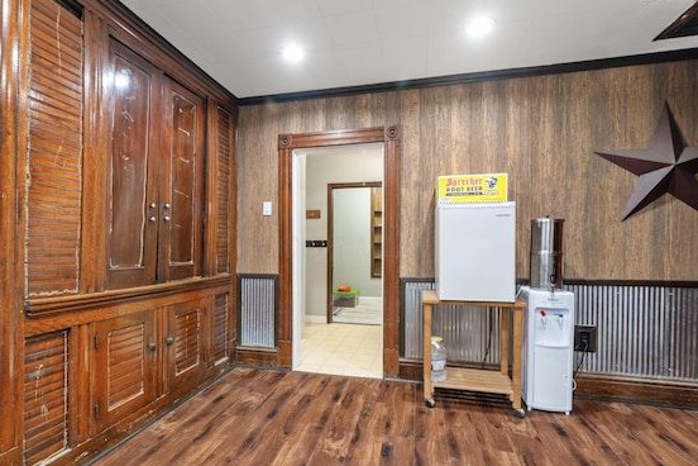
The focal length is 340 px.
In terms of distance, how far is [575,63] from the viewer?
2.64 meters

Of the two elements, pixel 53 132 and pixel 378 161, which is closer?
pixel 53 132

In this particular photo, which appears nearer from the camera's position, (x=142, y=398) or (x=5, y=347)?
(x=5, y=347)

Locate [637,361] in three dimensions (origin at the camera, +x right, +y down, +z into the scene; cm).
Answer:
(212, 95, 252)

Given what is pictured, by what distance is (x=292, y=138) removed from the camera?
3.08 metres

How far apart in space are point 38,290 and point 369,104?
2.58m

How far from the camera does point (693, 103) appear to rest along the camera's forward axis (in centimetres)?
252

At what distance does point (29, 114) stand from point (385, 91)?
7.79 ft

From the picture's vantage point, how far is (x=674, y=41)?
2.37 m

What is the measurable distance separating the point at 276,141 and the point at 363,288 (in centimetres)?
315

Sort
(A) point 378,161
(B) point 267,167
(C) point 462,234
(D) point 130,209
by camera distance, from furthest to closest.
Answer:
1. (A) point 378,161
2. (B) point 267,167
3. (C) point 462,234
4. (D) point 130,209

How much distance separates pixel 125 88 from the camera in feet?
6.54

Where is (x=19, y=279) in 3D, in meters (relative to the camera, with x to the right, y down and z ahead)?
(-1.42, 0.20, 1.38)

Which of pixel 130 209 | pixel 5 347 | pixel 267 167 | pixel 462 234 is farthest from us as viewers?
pixel 267 167

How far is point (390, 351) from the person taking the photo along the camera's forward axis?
285 centimetres

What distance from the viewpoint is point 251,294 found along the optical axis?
313cm

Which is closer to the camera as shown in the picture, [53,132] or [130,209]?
[53,132]

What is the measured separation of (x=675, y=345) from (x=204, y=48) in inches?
156

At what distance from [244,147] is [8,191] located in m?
2.00

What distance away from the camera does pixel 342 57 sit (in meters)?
2.49

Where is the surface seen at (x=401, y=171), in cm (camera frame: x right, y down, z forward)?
(44, -51, 290)

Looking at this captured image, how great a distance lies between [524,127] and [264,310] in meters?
2.69

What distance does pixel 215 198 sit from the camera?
284cm
